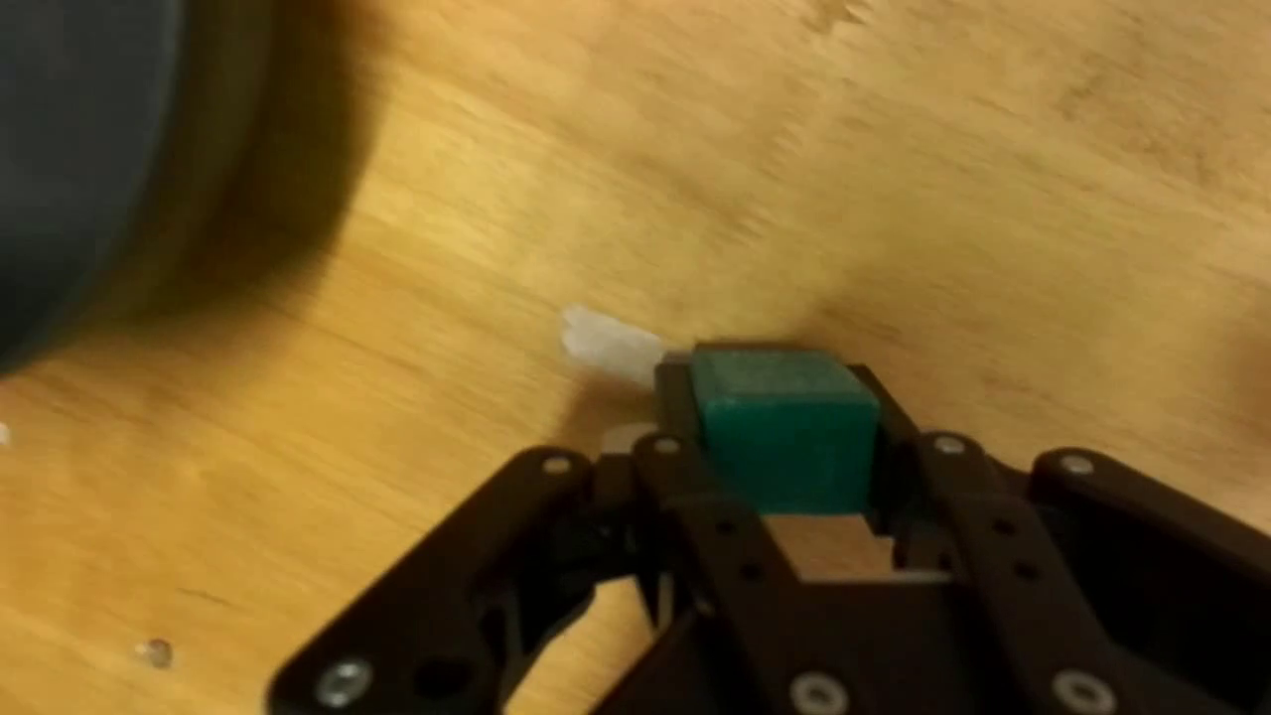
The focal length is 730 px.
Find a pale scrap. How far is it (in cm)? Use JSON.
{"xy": [608, 342], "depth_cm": 17.8}
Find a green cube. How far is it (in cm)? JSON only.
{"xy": [789, 451], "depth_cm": 13.9}
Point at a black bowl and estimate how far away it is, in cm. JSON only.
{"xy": [74, 169], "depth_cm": 18.1}
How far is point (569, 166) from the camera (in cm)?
17.1
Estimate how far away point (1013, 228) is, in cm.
16.0
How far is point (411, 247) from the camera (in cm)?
18.1
